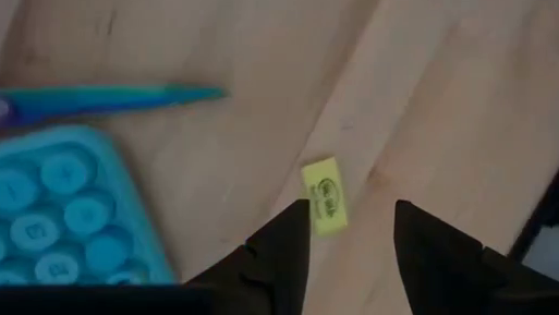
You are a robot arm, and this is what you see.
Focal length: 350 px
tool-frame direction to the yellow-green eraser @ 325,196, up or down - down
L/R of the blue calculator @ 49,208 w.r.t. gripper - left
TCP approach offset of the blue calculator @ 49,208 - 3.4 centimetres
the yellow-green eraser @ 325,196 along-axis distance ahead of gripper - 10.0 centimetres
